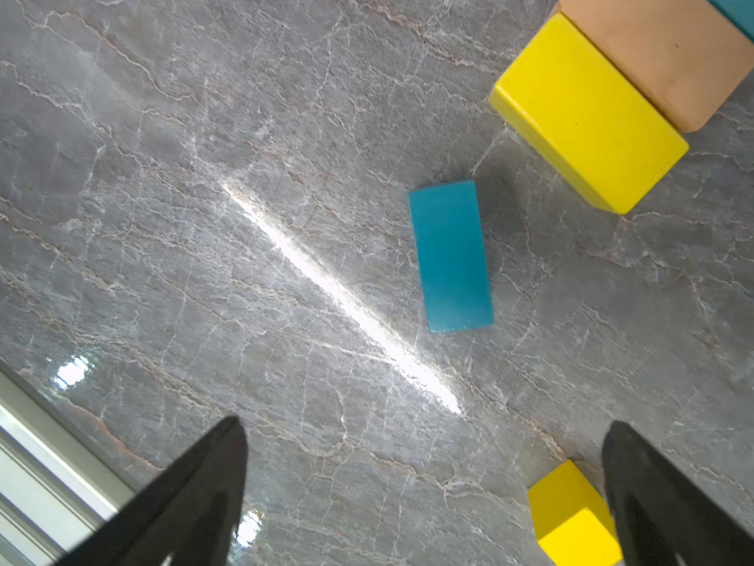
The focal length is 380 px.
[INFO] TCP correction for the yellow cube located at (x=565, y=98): right: 4.6 centimetres, up: 6.7 centimetres
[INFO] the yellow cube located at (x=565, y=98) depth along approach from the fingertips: 6.7 centimetres
